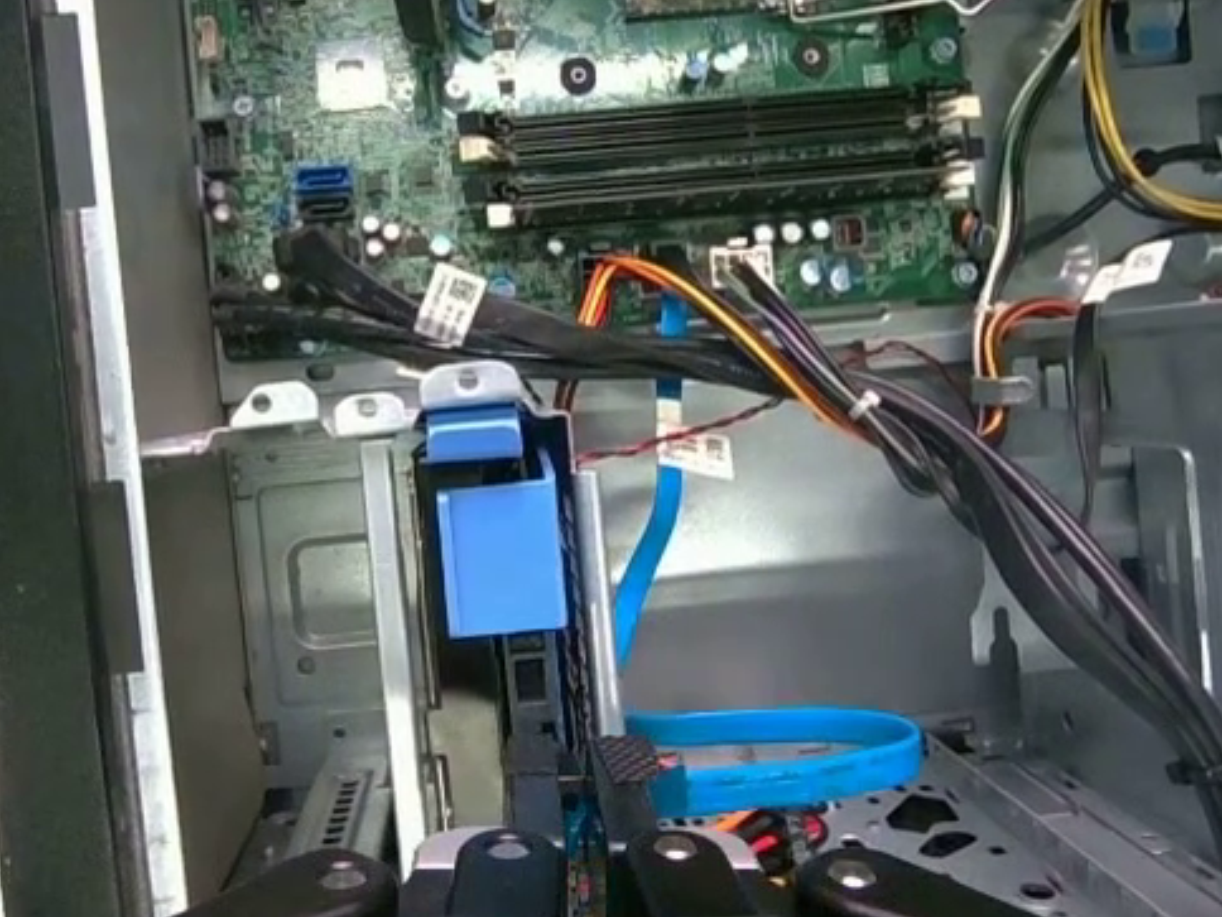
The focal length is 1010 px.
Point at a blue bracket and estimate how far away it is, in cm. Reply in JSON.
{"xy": [501, 536], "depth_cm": 17.6}
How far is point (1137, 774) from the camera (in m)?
0.271
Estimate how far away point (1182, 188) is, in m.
0.333
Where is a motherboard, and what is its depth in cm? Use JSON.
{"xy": [501, 44], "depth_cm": 31.5}
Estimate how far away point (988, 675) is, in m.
0.335
